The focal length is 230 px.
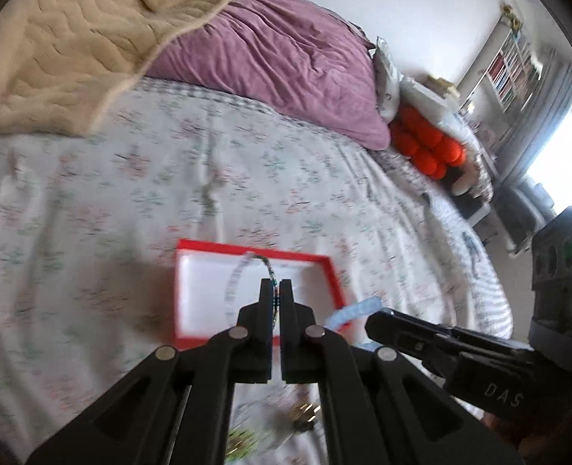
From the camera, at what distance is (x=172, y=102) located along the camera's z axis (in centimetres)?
33.1

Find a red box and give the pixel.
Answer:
[336, 283]

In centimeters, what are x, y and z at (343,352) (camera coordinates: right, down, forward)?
(1.9, 3.9, 6.7)

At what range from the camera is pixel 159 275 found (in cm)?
21.4

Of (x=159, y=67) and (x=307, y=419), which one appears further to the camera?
(x=159, y=67)

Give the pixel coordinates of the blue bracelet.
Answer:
(355,310)

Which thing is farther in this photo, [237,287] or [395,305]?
[395,305]

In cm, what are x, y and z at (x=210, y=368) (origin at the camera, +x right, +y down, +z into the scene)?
(-2.2, 4.1, 5.9)

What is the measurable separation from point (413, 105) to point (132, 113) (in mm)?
976

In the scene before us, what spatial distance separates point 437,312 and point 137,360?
0.522 m

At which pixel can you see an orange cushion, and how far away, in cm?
(429, 148), 80.1 cm

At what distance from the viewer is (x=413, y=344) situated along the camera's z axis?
10.4 cm

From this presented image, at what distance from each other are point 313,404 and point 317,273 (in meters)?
0.158

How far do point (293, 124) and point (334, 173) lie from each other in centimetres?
17.4

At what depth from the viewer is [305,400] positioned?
0.683 ft

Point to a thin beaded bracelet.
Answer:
[234, 281]

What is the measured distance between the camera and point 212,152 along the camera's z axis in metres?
0.323

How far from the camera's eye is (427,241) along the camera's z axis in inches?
21.20

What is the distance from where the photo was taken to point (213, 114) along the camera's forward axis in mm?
364

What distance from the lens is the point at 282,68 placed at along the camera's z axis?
500 millimetres

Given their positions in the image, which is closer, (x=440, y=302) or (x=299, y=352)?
(x=299, y=352)
